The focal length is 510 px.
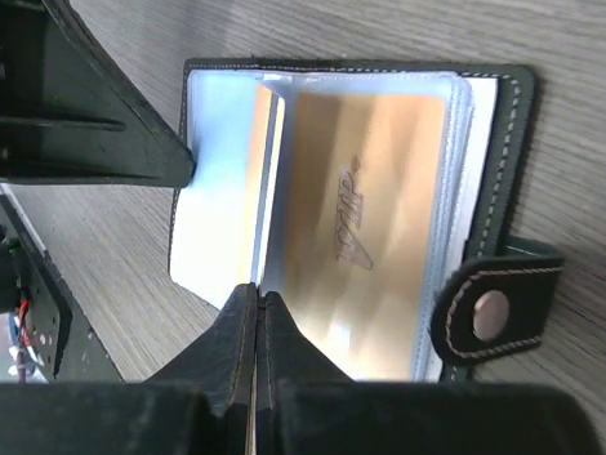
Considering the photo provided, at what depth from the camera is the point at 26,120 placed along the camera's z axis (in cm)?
17.1

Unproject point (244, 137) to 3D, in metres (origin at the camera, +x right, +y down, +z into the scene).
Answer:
(-0.022, -0.034, 0.190)

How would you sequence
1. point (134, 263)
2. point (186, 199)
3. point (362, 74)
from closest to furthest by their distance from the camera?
point (362, 74), point (186, 199), point (134, 263)

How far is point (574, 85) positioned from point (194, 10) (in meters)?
0.17

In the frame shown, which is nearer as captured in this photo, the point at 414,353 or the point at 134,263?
the point at 414,353

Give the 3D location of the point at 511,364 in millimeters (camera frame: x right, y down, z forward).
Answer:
(53, 35, 131)

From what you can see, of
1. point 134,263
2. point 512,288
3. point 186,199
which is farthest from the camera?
point 134,263

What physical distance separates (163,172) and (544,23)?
14.1cm

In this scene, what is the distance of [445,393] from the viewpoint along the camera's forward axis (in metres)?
0.04

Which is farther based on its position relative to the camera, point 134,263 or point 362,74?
point 134,263

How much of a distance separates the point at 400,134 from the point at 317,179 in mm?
33

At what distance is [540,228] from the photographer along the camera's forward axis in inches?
4.88

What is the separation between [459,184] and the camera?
0.13 metres

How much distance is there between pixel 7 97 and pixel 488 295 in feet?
0.55

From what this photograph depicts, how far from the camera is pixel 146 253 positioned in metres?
0.27

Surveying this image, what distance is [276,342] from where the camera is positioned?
0.333 feet

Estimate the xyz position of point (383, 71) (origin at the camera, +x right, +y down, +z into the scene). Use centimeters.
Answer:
(2.3, -4.4, 14.7)

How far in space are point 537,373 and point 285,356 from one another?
0.07 m

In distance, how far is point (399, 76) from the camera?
0.457 feet

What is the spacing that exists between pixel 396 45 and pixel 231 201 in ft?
0.28

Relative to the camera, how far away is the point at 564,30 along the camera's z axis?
0.389 ft

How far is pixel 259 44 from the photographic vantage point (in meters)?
0.19

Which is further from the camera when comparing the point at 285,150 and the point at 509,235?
the point at 285,150
